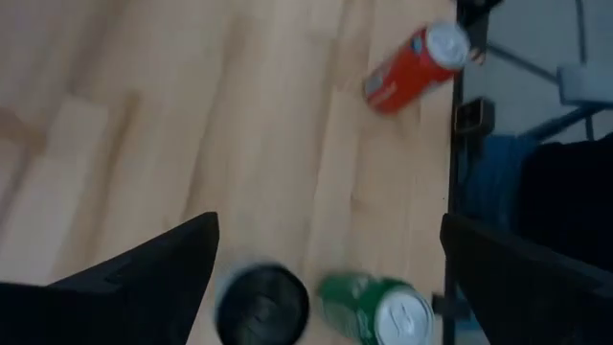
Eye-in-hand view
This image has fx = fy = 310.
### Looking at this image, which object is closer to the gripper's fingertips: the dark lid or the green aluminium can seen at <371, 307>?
dark lid

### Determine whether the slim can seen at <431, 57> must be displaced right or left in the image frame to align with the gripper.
left

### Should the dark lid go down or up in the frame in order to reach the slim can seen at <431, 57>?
up

